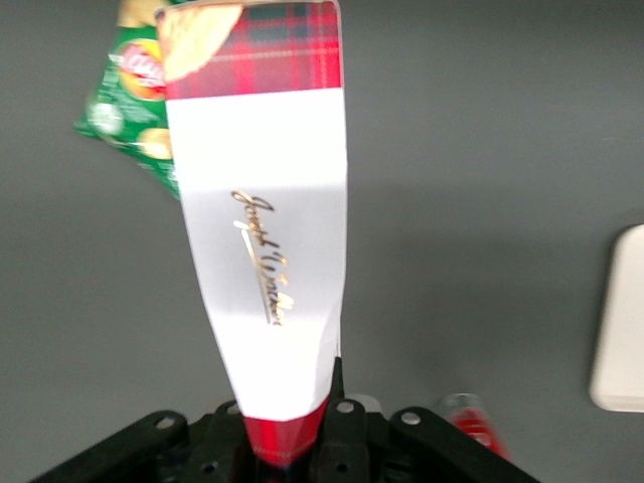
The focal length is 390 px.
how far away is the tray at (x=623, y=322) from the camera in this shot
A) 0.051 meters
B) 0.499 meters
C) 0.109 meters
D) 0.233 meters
B)

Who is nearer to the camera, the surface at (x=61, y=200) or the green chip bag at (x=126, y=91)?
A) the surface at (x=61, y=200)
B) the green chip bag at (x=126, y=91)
B)

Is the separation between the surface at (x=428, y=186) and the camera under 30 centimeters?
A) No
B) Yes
A)

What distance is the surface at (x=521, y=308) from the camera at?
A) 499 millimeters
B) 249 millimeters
A)

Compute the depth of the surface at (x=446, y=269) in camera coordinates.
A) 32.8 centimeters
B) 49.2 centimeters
B)

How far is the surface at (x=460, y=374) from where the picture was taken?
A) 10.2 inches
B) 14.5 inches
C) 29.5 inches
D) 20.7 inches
D)

